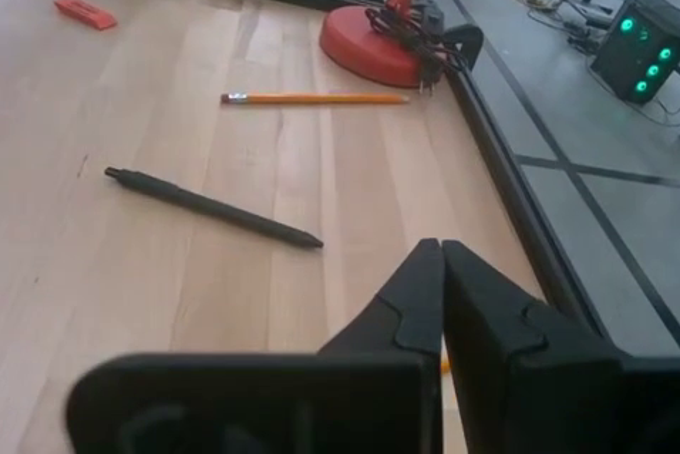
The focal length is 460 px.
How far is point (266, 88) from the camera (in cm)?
42.2
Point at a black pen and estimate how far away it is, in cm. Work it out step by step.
Location: (134, 181)
Edges: (105, 171), (322, 244)
Size in the image = sqrt((322 - 105)**2 + (244 - 171)**2) = 229 px
Actual size ~ 14.5 cm
Distance = focal length * actual size / size in the image = 460 * 14.5 / 229 = 29.1 cm
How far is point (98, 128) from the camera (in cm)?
32.4
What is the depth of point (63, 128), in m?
0.31
